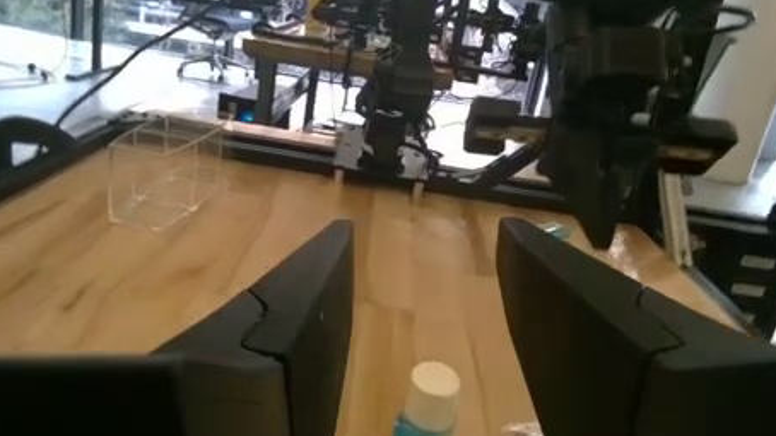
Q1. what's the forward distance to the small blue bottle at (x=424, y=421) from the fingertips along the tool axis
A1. approximately 9.2 cm

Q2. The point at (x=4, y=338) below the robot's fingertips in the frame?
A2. yes

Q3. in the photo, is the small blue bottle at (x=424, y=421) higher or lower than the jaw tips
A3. lower

